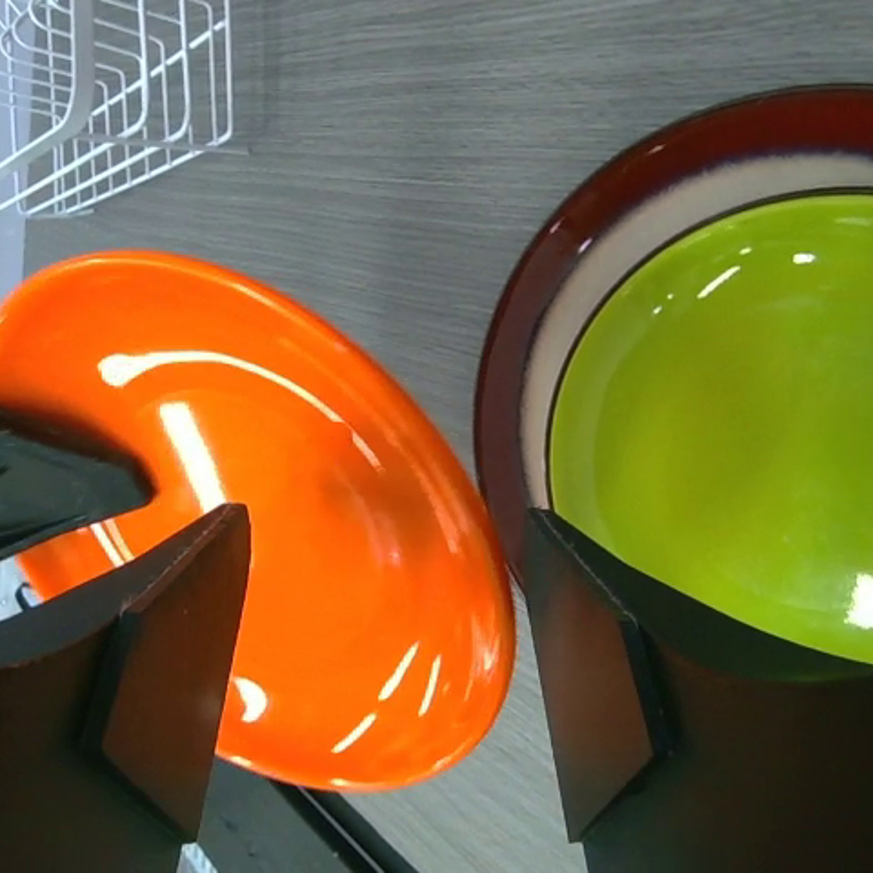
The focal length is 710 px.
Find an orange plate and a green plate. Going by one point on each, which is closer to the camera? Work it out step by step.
Orange plate: at (375, 655), depth ~ 17.5 cm
Green plate: at (762, 419), depth ~ 20.8 cm
Compare the depths: 17.5 < 20.8
Closer to the camera: orange plate
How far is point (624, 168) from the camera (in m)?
0.236
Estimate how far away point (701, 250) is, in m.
0.207
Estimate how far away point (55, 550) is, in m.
0.203
